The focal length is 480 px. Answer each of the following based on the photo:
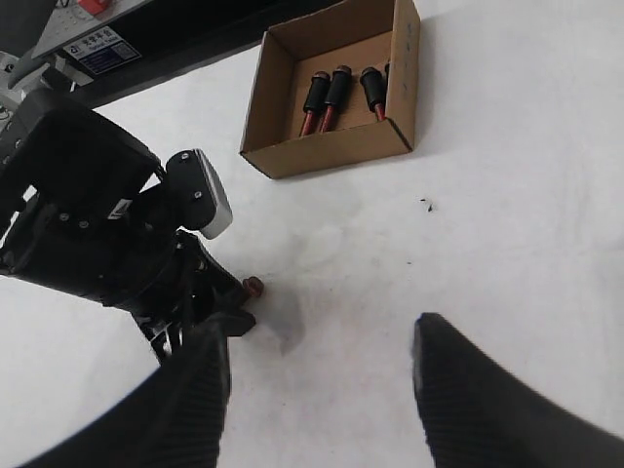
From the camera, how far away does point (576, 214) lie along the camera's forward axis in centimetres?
32.0

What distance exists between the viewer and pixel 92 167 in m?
0.261

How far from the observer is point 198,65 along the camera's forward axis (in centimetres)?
65.5

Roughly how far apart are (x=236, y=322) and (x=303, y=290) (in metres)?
0.062

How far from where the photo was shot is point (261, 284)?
42.9cm

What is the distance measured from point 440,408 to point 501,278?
0.824ft

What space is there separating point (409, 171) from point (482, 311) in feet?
0.436

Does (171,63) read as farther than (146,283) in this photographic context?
Yes

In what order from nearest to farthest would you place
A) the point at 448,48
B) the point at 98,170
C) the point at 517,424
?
1. the point at 517,424
2. the point at 98,170
3. the point at 448,48

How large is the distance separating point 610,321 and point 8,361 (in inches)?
24.90

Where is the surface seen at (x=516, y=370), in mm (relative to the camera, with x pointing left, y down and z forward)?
(-124, 97, 299)

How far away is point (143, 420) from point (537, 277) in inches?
11.56

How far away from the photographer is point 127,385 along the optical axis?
46.3cm

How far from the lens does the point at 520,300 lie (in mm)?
315

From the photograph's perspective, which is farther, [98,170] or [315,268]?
[315,268]

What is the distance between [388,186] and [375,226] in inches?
1.47

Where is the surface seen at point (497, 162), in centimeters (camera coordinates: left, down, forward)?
(-13.8, -3.9, 36.5)

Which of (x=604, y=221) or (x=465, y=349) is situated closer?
(x=465, y=349)

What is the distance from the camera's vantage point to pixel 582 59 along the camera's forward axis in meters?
0.365

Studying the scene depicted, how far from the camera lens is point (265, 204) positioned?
474 millimetres

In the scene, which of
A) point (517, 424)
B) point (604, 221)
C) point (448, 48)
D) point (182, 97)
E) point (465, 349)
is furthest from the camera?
point (182, 97)

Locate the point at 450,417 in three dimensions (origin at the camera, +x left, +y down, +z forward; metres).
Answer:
(-0.025, 0.039, 0.091)

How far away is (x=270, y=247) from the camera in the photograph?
1.463 feet
